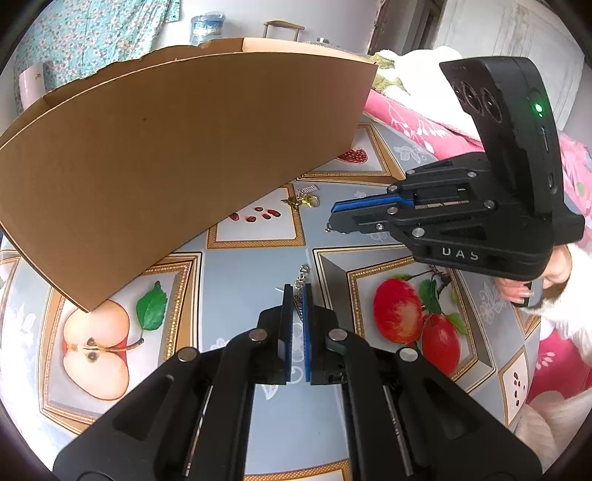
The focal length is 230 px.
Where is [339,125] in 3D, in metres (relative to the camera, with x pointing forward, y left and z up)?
(0.200, -0.041, 0.108)

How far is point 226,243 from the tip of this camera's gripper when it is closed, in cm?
6.2

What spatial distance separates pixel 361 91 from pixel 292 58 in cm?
11.2

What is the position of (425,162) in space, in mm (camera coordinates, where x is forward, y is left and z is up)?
(270, -180, 104)

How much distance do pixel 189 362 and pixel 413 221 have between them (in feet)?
0.420

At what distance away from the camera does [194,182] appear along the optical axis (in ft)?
0.390

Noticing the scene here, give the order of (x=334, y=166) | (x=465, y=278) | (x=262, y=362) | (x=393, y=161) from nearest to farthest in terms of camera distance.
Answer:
(x=262, y=362) → (x=465, y=278) → (x=334, y=166) → (x=393, y=161)

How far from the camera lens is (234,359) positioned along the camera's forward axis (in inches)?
2.53

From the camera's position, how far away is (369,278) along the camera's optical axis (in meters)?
0.152

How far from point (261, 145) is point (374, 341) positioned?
0.476 ft

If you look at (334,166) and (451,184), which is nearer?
(451,184)

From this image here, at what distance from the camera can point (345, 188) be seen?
0.689 feet

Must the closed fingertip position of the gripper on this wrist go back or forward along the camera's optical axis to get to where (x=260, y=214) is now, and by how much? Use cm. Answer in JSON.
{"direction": "forward", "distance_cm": 4.3}

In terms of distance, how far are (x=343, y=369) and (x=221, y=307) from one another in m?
0.084

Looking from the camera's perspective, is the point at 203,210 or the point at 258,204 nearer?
the point at 203,210

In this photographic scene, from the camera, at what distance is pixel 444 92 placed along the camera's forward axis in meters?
0.347

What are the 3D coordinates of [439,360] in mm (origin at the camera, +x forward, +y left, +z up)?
(117, -98, -84)

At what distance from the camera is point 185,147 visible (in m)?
0.099

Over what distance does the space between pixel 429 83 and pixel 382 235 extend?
0.447 metres

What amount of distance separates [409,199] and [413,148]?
20.0 centimetres

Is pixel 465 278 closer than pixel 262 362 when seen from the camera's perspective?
No

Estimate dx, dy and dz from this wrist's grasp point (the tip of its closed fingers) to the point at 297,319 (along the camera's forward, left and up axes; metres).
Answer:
(0.001, -0.001, -0.015)

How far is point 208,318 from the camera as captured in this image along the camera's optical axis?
120 millimetres

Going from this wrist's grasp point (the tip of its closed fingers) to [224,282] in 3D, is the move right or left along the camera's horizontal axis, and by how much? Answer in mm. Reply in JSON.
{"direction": "left", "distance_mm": 45}

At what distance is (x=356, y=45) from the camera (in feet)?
6.163

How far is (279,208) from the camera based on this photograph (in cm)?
18.0

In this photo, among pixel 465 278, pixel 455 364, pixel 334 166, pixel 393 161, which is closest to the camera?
pixel 455 364
